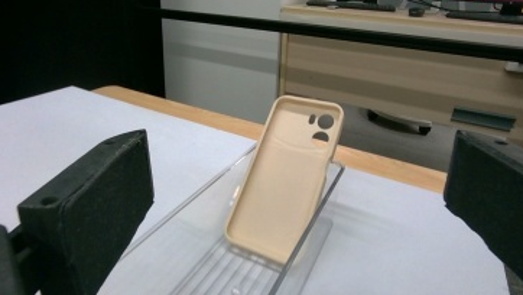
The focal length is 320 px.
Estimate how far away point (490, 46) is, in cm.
89.9
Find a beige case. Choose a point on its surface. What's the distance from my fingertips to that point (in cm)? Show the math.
Where the fingertips would meet: pixel (294, 139), depth ≈ 11.2 cm
Beige case: pixel (279, 195), depth ≈ 31.0 cm
Forward = object depth - fingertip depth = 31.0 - 11.2 = 19.8 cm
Right of the fingertips ≈ 0.1 cm
Down from the fingertips ≈ 6.8 cm
Distance = √(forward² + right² + down²) = √(19.8² + 0.1² + 6.8²) = 20.9 cm
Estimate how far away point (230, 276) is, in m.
0.270
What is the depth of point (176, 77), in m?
1.908
